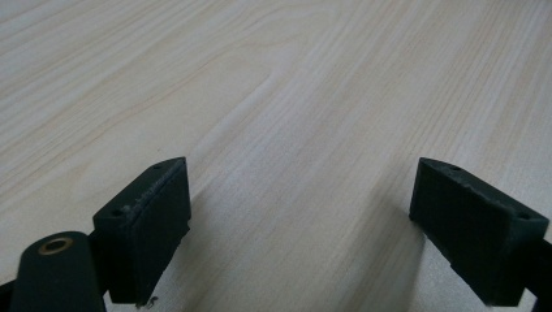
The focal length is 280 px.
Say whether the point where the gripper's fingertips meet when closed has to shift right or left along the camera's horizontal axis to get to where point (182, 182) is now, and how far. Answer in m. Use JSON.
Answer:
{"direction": "left", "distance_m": 0.037}

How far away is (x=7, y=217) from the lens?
103mm

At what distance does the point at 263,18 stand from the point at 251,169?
0.092 meters

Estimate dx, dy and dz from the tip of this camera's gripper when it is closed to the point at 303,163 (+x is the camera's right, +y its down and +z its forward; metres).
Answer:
(0.002, -0.005, 0.001)

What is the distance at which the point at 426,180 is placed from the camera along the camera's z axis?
0.276 feet

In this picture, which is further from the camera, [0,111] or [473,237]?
[0,111]

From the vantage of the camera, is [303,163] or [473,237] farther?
[303,163]

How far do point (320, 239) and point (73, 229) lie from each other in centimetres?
8.9

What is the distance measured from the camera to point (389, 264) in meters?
0.096

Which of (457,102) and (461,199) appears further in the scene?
(457,102)

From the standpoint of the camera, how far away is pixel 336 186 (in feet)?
0.359

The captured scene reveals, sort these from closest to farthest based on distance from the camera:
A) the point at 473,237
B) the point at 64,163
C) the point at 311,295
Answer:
the point at 473,237 → the point at 311,295 → the point at 64,163

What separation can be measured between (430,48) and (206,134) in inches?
4.81

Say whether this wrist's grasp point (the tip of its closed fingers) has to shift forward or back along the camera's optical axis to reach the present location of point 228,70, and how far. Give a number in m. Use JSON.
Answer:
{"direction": "forward", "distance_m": 0.024}

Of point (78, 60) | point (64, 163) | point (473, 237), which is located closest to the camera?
point (473, 237)

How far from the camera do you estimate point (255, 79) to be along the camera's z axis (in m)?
0.134

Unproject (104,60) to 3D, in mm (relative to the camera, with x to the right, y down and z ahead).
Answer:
(-86, -48, 140)

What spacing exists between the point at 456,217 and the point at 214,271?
0.246 feet

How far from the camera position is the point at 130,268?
0.061 m

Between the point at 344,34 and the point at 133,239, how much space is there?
13.9 centimetres

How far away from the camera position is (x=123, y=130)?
12.1 centimetres

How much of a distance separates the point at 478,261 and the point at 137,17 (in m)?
0.185

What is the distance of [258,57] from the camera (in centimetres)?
14.1

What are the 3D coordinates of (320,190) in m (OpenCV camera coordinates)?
(0.017, 0.013, 0.109)

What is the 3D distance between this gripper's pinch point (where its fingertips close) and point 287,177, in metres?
0.006

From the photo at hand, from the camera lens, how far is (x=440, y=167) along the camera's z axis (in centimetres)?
8.2

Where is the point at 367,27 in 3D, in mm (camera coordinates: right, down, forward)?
(50, -70, 153)
